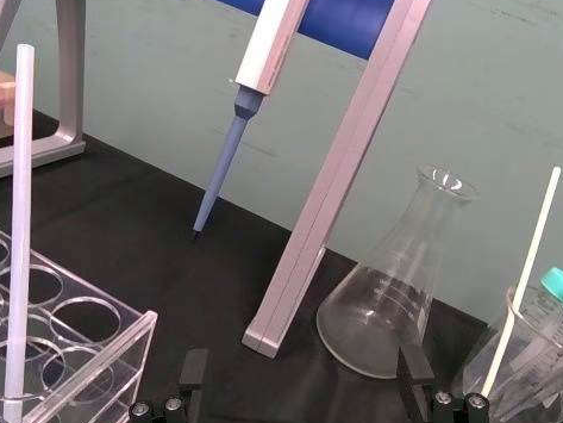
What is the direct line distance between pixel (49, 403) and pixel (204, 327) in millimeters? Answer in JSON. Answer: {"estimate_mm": 168}
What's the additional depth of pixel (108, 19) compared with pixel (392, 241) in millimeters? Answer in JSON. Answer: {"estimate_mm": 446}
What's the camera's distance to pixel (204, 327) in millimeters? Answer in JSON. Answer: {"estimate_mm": 334}
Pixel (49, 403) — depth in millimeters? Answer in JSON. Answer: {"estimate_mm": 169}
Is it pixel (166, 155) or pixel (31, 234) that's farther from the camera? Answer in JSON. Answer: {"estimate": "pixel (166, 155)"}
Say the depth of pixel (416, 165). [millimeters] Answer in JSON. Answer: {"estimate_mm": 689}
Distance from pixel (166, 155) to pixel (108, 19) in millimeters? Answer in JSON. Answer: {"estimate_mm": 246}
